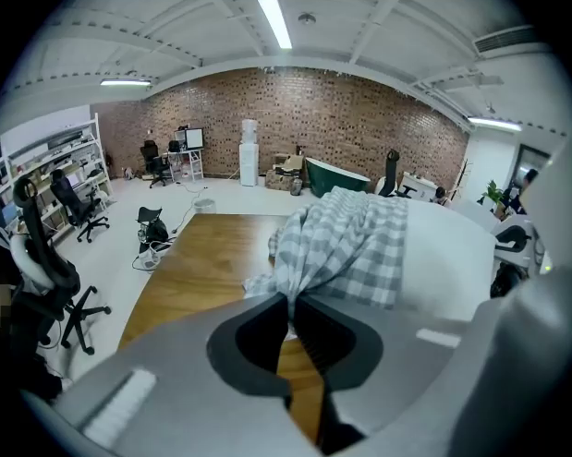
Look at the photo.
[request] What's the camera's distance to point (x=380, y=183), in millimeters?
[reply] about 2464 millimeters
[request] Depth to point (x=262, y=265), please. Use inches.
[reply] about 12.5 inches
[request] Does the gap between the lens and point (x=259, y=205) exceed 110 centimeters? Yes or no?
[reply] yes
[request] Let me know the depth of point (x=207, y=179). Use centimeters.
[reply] about 288.2 centimeters
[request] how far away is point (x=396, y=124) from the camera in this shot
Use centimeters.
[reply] about 197.7 centimeters
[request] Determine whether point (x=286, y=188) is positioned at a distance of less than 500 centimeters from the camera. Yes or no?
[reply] yes
